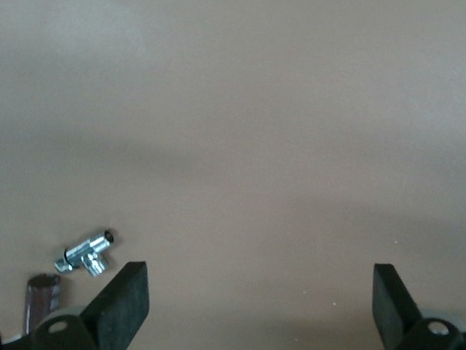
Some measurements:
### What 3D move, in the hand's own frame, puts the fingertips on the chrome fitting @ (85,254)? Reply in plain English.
The TCP reaches the chrome fitting @ (85,254) after a tool-frame translation of 192 mm left, 73 mm down and 214 mm forward.

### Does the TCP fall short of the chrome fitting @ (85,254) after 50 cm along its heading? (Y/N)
N.

